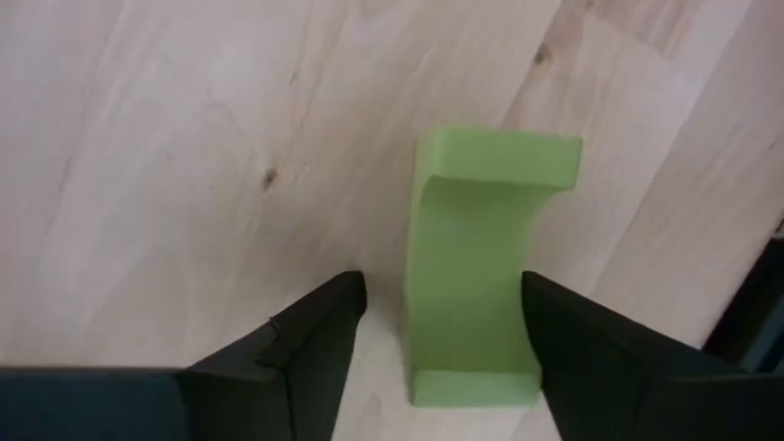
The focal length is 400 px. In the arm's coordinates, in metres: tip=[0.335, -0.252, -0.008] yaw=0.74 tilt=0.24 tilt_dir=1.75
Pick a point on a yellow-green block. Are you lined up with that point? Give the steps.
Yellow-green block: at (482, 265)
Where the gripper would land: (432, 293)
Error right in the image ≈ 0.008 m
Error up in the image ≈ 0.012 m
Image right, in the arm's axes = (cos(yaw), sin(yaw)) = (cos(0.74), sin(0.74)) = (0.738, 0.674)
Image up, in the arm's axes = (-sin(yaw), cos(yaw)) = (-0.674, 0.738)
Move = error right · image right + error up · image up = 0.008 · (0.738, 0.674) + 0.012 · (-0.674, 0.738) = (-0.002, 0.014) m
Target = tip + move = (0.335, -0.252) + (-0.002, 0.014) = (0.333, -0.238) m
Distance to move = √((-0.002)² + 0.014²) = 0.014 m
Lined up (within 0.02 m)? 0.014 < 0.02, so yes
